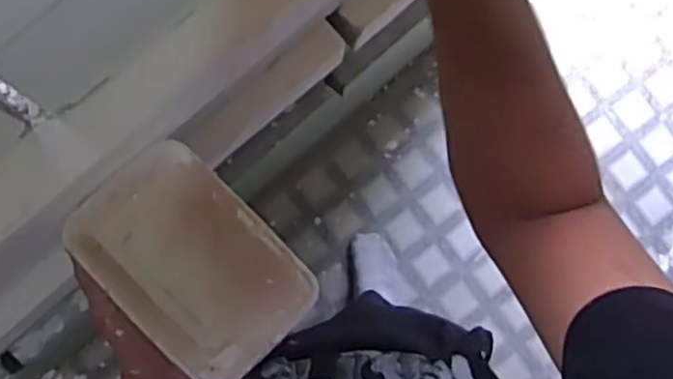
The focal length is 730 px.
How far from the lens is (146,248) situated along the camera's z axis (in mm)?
554

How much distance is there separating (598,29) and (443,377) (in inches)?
55.86

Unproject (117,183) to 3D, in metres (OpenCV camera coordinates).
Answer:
(-0.165, -0.005, 0.546)

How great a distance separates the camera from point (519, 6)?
34.8 cm

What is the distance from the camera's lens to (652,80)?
1715 mm

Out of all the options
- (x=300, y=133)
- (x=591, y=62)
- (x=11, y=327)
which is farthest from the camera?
(x=591, y=62)

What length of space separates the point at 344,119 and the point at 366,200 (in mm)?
187

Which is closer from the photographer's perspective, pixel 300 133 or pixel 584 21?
pixel 300 133

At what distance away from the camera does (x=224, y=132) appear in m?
0.795

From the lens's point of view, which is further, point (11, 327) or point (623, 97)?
point (623, 97)

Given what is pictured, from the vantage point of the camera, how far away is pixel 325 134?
1.588 metres

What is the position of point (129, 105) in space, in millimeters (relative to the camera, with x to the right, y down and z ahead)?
(-152, -61, 532)

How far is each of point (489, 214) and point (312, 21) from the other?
0.418 metres

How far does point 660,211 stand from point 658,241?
7.1cm

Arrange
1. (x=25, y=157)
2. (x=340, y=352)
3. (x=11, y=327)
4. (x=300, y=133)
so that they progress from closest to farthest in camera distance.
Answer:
(x=25, y=157), (x=340, y=352), (x=11, y=327), (x=300, y=133)

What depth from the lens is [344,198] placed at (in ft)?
5.321

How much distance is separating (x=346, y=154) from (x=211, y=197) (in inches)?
41.97

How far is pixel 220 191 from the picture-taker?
54.9cm

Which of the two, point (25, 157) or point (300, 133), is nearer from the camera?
point (25, 157)

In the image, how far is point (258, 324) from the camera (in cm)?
54.7

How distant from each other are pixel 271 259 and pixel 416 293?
108.8 centimetres

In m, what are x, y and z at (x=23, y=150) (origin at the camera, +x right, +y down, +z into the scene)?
(-0.220, -0.028, 0.509)

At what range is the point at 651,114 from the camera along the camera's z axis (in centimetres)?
170.4
